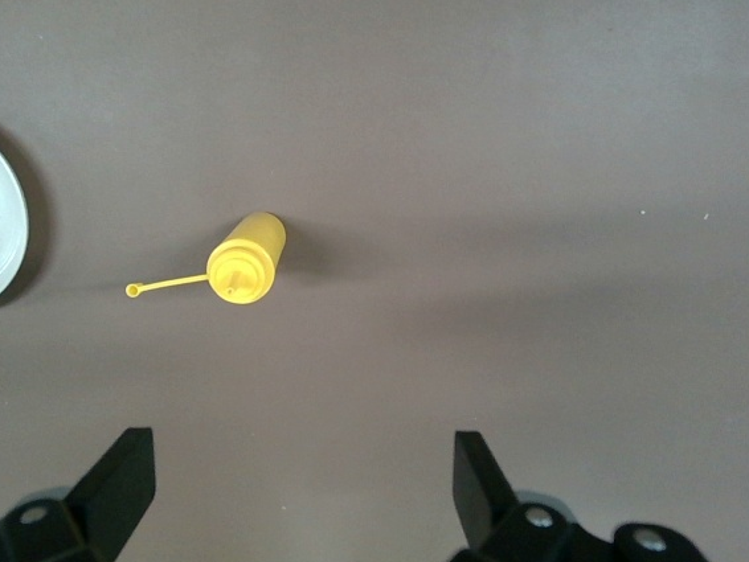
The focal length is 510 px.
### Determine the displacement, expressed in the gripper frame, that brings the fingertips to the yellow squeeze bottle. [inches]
Left 2.2in, then up 1.3in, then forward 7.6in.

